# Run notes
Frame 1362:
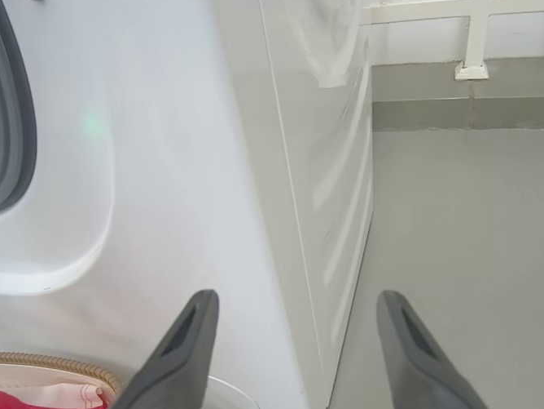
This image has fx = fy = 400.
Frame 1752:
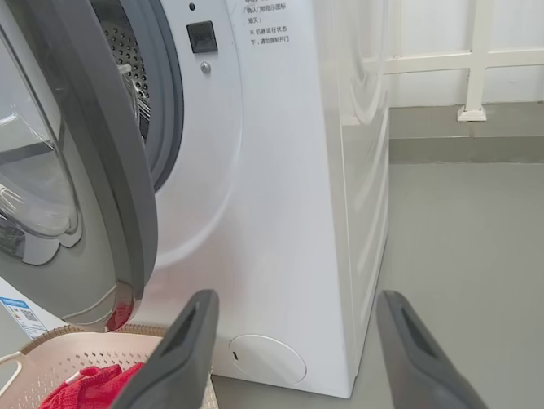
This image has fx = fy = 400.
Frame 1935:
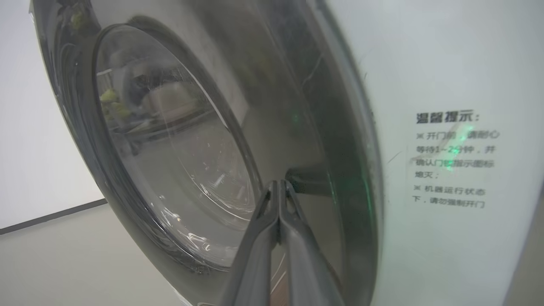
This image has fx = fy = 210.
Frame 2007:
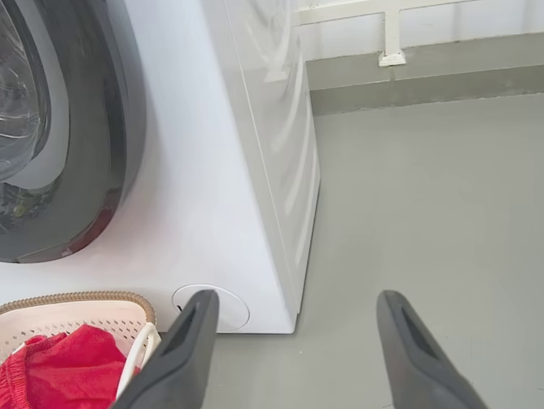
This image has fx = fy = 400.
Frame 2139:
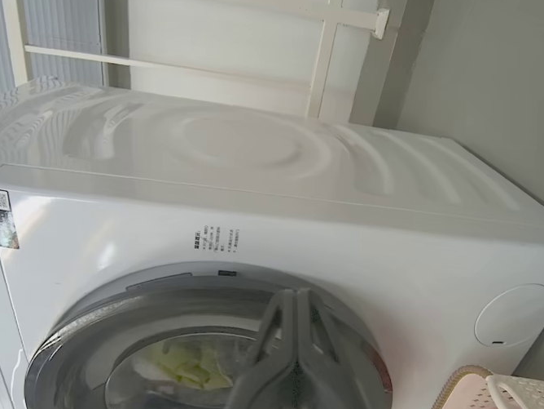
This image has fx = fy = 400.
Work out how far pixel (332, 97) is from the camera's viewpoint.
1179 mm
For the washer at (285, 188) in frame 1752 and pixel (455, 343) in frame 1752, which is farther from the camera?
Pixel (455, 343) in frame 1752
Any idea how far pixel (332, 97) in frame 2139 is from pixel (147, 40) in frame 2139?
515 mm
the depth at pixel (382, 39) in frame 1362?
918 mm
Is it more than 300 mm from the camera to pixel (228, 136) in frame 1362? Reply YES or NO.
NO
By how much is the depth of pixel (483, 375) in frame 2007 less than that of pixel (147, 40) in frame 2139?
593 mm
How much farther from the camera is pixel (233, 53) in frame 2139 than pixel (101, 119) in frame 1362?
862 mm
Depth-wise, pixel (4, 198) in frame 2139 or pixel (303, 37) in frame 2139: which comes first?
Pixel (4, 198) in frame 2139
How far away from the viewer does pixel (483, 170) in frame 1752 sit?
957 mm
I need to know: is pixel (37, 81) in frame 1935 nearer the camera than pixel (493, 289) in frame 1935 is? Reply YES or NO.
NO
